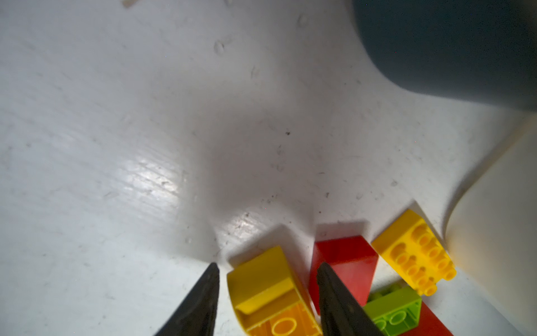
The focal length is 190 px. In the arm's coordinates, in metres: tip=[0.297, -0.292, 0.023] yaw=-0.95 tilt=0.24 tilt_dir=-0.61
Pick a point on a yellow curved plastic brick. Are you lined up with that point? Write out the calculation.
Yellow curved plastic brick: pixel (267, 290)
Going straight down, the gripper lands at: (266, 273)
Gap right in the picture ≈ -0.001 m
Gap up in the picture ≈ -0.004 m
Picture right, in the arm's axes = (cos(yaw), sin(yaw)) = (cos(-0.95), sin(-0.95)) = (0.582, -0.813)
Picture up, in the arm's axes = (-sin(yaw), cos(yaw)) = (0.813, 0.582)
Move = gap right · picture right + gap up · picture up = -0.001 · (0.582, -0.813) + (-0.004) · (0.813, 0.582) = (-0.004, -0.002) m
New position = tip + move = (0.297, -0.292) + (-0.004, -0.002) = (0.293, -0.294) m
Length of the move = √((-0.004)² + (-0.002)²) = 0.004 m
Lined up (within 0.02 m)? 0.004 < 0.02, so yes
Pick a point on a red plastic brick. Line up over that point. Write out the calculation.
Red plastic brick: pixel (343, 262)
Going straight down, the gripper lands at: (266, 273)
Gap right in the picture ≈ 0.040 m
Gap up in the picture ≈ 0.001 m
Picture right, in the arm's axes = (cos(yaw), sin(yaw)) = (cos(-0.95), sin(-0.95)) = (0.582, -0.813)
Picture up, in the arm's axes = (-sin(yaw), cos(yaw)) = (0.813, 0.582)
Move = gap right · picture right + gap up · picture up = 0.040 · (0.582, -0.813) + 0.001 · (0.813, 0.582) = (0.024, -0.032) m
New position = tip + move = (0.297, -0.292) + (0.024, -0.032) = (0.321, -0.324) m
Length of the move = √(0.024² + (-0.032)²) = 0.040 m
Already lined up (within 0.02 m)? 0.040 ≥ 0.02, so no
